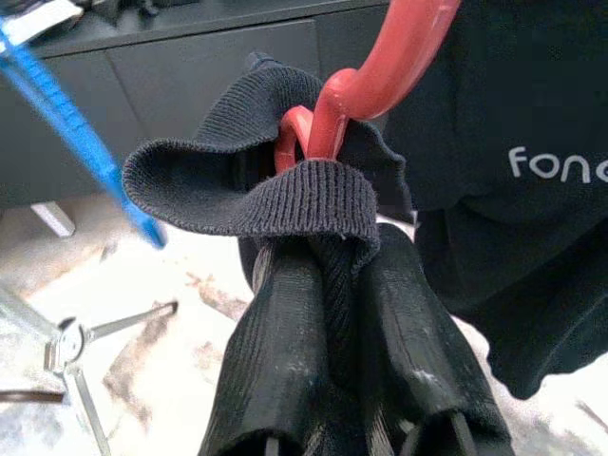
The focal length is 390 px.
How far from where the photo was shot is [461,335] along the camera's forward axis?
0.061m

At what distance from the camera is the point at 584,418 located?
0.694 metres

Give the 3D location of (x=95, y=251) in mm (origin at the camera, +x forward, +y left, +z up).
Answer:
(1079, 597, -72)

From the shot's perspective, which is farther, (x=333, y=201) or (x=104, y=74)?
(x=104, y=74)

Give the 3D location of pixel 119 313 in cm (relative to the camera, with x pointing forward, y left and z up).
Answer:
(93.6, 46.0, -21.7)

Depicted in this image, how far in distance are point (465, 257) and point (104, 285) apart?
2.907 feet

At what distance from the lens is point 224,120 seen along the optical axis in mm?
102

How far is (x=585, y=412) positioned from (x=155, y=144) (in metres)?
0.900

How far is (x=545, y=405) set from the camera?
2.339ft

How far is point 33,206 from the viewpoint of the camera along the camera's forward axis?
1.002 metres

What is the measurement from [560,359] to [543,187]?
0.891ft

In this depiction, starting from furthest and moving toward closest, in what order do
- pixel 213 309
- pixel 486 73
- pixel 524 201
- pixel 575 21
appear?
pixel 213 309 > pixel 524 201 > pixel 486 73 > pixel 575 21

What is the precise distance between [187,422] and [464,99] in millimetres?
756

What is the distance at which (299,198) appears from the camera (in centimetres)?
6.8

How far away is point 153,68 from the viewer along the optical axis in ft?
2.283

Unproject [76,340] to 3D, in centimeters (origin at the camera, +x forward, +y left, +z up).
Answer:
(56.3, 34.1, -17.0)

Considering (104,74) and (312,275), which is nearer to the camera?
(312,275)

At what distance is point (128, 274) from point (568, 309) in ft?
3.169

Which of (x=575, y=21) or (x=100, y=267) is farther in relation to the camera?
(x=100, y=267)

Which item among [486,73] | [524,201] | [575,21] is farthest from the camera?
[524,201]

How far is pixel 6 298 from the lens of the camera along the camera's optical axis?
18.64 inches

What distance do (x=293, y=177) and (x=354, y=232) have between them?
1.6cm

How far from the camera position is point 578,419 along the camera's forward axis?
0.693m
